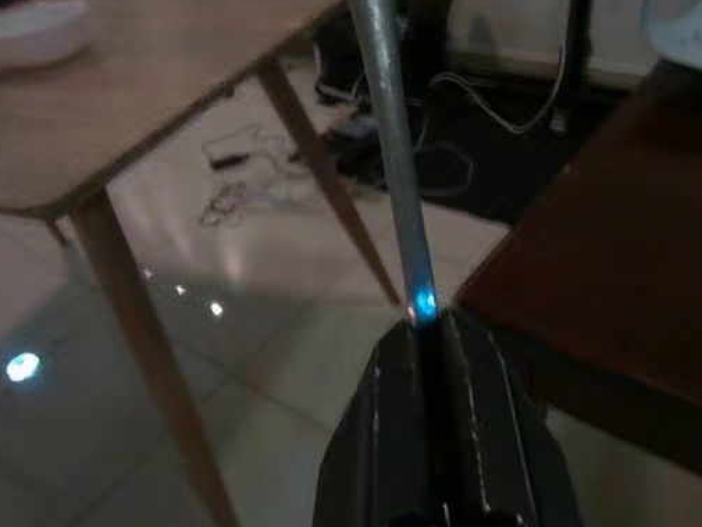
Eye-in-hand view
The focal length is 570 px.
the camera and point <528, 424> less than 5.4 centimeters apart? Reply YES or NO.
NO
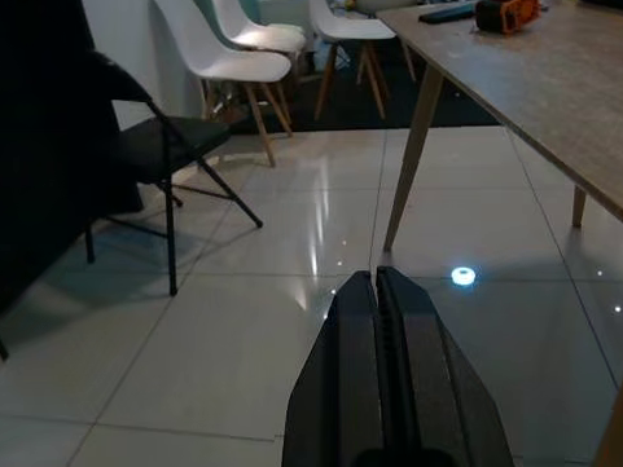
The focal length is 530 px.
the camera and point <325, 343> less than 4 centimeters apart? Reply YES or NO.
NO
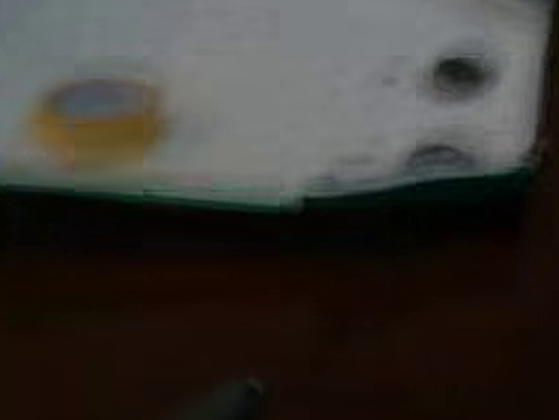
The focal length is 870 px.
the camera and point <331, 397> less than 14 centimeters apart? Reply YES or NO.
NO
